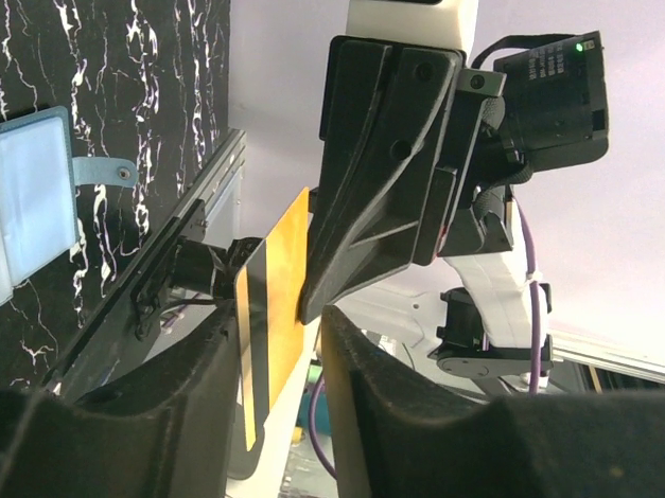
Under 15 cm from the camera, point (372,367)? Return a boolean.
True
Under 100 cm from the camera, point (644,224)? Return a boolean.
True
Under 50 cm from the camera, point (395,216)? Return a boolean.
True
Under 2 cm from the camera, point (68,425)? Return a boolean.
False
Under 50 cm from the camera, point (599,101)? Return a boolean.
True
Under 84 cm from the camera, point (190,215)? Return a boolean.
True
